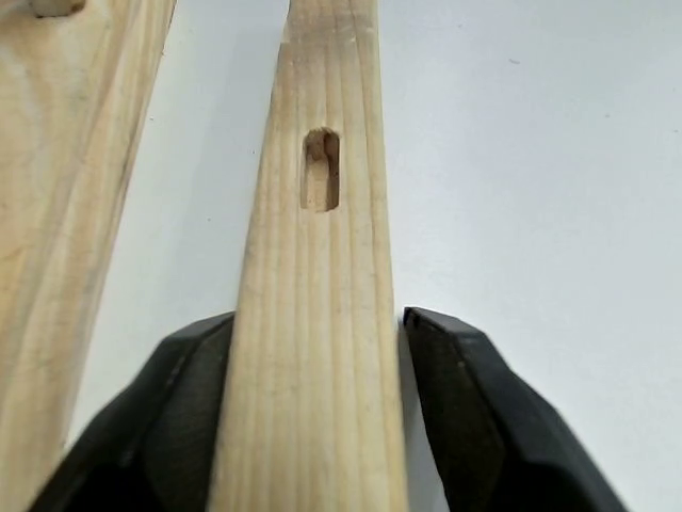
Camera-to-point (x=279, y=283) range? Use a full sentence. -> The image puts point (x=279, y=283) at a depth of 3.3 inches.
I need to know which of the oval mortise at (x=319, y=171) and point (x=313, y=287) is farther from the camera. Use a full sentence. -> Ranking the oval mortise at (x=319, y=171) and point (x=313, y=287) by depth, the farther comes out as the oval mortise at (x=319, y=171).
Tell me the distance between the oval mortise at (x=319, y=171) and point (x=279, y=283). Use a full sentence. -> Between the oval mortise at (x=319, y=171) and point (x=279, y=283), the distance is 1.7 inches.
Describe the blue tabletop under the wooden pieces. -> The tabletop is white or pale grey, not blue.
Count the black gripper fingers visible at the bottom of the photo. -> Two
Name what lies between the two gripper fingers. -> A light wooden bar
